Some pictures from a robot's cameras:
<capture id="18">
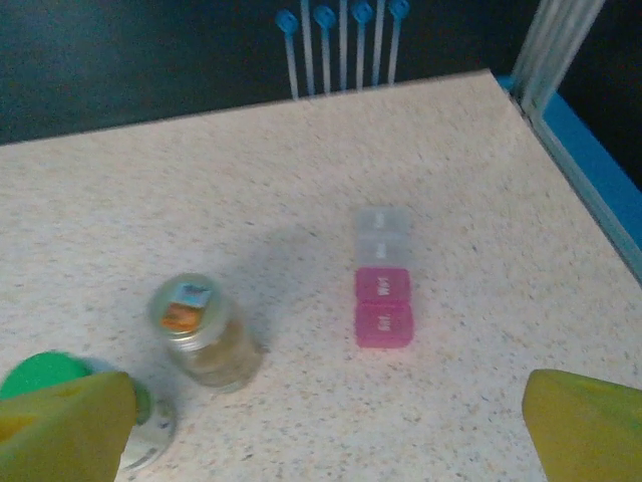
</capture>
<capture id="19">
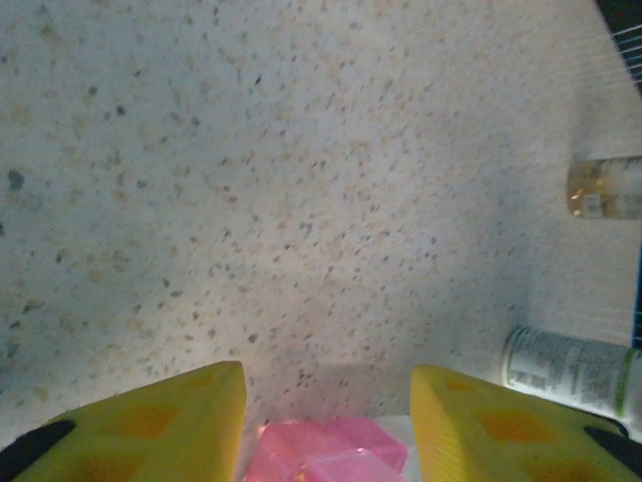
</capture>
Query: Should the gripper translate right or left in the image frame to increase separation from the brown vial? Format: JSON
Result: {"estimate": "left"}
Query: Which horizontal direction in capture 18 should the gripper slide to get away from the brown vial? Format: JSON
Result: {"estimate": "right"}
